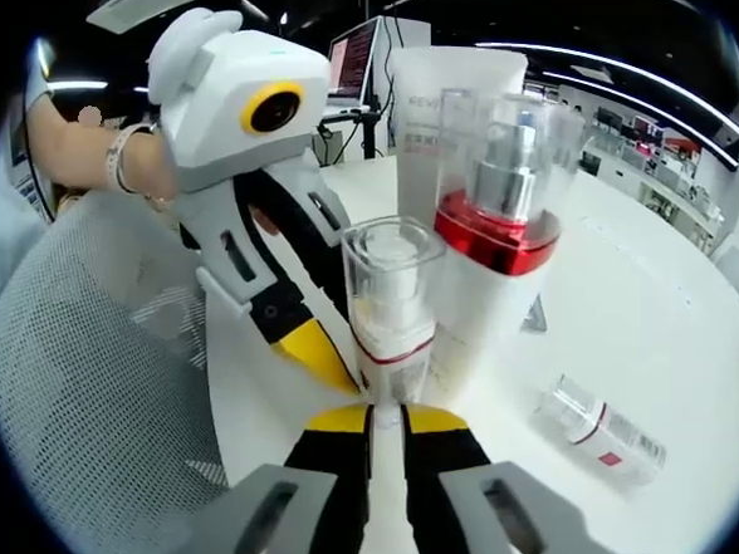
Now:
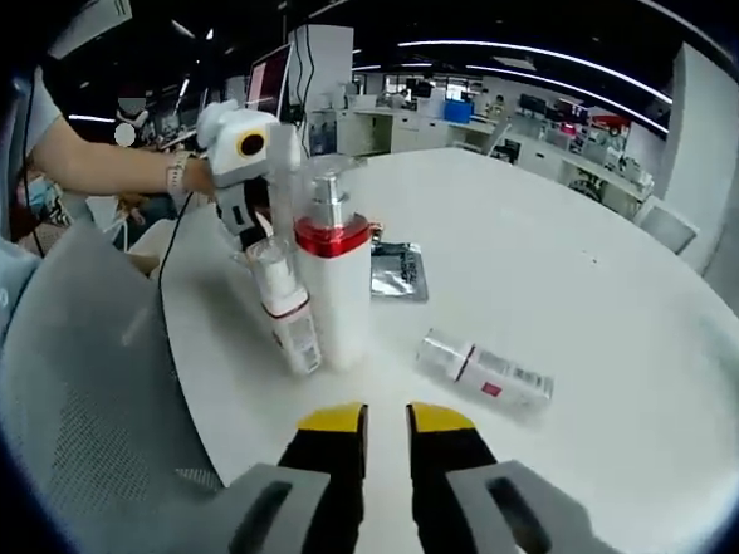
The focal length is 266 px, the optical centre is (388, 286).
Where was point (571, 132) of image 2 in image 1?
[646, 153]
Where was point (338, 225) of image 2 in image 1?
[525, 219]
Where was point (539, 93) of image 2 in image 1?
[615, 108]
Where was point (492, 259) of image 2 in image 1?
[604, 287]
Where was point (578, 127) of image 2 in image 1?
[652, 148]
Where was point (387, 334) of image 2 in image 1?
[500, 374]
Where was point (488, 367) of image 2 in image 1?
[616, 435]
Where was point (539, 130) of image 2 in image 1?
[615, 146]
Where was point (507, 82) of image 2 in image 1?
[583, 93]
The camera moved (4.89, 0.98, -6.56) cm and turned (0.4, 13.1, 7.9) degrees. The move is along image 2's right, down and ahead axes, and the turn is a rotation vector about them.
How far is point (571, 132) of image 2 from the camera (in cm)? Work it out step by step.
In image 1: (646, 153)
Lens distortion: too large to triangulate
Depth ≈ 313.7 cm
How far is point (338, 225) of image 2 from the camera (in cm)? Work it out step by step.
In image 1: (525, 219)
Lens distortion: too large to triangulate
Depth ≈ 14.2 cm
